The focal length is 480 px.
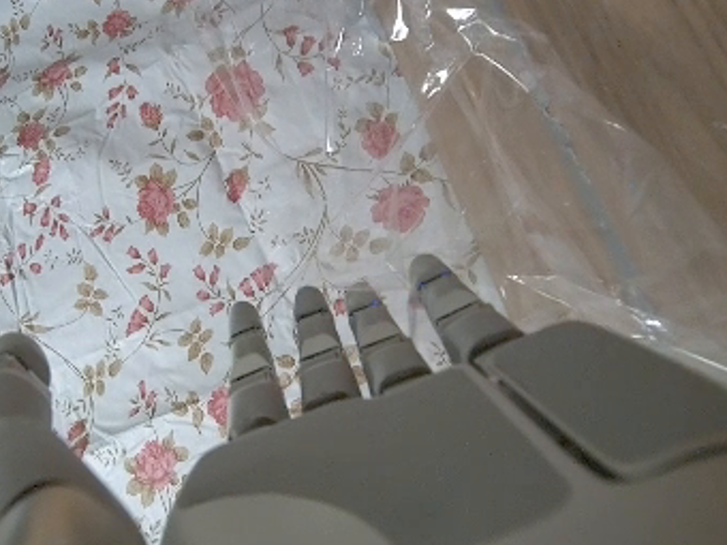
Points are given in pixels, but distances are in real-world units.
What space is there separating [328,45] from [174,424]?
499mm

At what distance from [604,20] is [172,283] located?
539mm

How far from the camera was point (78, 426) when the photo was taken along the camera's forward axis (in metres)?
0.588

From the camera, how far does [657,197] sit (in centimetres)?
24.9

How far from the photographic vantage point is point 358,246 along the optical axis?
59.6 cm

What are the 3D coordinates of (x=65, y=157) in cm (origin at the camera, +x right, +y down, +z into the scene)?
(-44.4, -16.0, 63.4)

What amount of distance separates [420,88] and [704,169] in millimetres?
387

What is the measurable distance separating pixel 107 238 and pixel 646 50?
62.0cm

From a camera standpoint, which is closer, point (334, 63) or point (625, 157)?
point (625, 157)

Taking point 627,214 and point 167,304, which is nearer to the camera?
point 627,214

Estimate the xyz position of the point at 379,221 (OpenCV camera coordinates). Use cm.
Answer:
(1.3, -5.7, 60.1)

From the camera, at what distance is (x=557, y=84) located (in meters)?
0.289

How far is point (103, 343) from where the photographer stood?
60.7 centimetres

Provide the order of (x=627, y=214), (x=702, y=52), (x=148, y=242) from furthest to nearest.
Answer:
(x=148, y=242), (x=627, y=214), (x=702, y=52)

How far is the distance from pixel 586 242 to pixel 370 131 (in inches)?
13.91

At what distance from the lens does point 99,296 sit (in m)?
0.612

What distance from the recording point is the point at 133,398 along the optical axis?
23.06 inches

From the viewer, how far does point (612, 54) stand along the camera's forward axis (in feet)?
0.784

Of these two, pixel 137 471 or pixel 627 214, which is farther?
pixel 137 471

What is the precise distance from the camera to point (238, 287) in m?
0.607

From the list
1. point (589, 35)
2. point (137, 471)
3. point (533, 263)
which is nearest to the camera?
point (589, 35)

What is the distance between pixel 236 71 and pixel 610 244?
1.731 ft

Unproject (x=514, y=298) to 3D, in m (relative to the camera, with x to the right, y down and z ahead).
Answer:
(0.139, 0.024, 0.511)
